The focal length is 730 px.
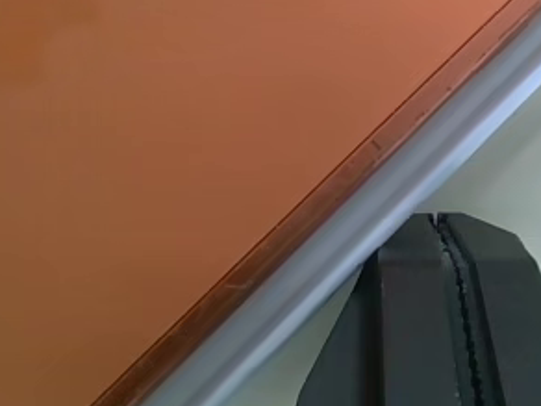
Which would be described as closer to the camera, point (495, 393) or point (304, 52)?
point (495, 393)

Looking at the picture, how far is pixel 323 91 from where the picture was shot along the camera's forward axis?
8.5cm

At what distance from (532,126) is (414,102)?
27 millimetres

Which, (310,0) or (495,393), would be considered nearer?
(495,393)

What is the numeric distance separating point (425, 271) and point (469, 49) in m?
0.030

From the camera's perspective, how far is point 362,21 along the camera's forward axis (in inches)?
3.35

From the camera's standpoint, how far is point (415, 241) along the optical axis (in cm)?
7.7

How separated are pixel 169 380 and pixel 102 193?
2.1 centimetres

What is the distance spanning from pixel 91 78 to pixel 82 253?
1.9cm

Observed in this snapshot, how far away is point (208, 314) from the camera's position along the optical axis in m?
0.081

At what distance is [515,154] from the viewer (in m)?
0.102

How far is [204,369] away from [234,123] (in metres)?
0.027

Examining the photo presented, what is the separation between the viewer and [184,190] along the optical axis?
82 millimetres

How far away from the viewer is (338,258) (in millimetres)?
80

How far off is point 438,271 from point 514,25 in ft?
0.113

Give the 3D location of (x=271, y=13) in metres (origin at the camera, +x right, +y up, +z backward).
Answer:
(0.000, 0.022, -0.084)

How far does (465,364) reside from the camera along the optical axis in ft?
0.217

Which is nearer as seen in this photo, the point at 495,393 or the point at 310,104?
the point at 495,393

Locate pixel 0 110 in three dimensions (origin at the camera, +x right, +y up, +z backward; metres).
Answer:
(-0.028, 0.010, -0.081)

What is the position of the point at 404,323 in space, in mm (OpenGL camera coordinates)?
(13, -11, -68)

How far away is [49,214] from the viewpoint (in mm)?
80
